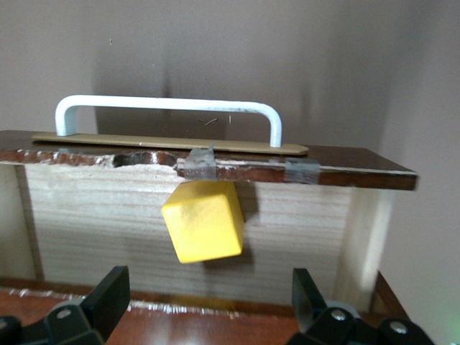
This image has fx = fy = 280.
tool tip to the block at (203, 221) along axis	41 millimeters.
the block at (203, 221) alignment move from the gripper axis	10 millimeters left, 21 millimeters up.
